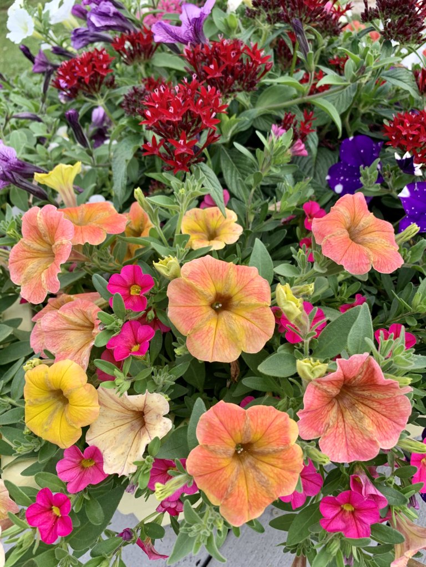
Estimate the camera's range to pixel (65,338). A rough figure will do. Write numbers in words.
forty-one centimetres
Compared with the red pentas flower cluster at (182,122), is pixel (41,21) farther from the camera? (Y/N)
Y
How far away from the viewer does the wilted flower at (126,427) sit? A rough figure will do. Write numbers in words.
thirty-nine centimetres
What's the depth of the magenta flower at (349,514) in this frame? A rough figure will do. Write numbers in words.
thirty-seven centimetres
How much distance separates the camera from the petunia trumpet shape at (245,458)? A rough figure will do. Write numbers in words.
thirty-five centimetres
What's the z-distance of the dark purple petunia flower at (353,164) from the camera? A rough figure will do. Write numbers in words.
fifty-three centimetres
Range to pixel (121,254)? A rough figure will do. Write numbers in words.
forty-six centimetres
